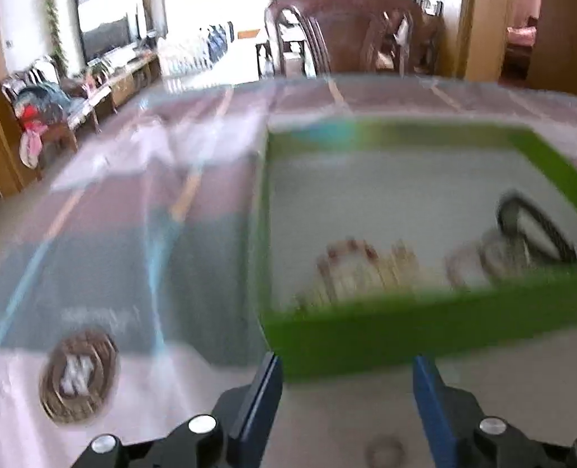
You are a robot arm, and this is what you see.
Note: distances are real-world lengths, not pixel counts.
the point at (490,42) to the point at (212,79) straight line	9.7 ft
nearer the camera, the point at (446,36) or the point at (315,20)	the point at (315,20)
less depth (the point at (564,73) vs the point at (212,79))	the point at (564,73)
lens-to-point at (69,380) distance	0.7 ft
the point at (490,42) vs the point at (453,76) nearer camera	the point at (490,42)
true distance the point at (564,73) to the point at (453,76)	4.2 ft
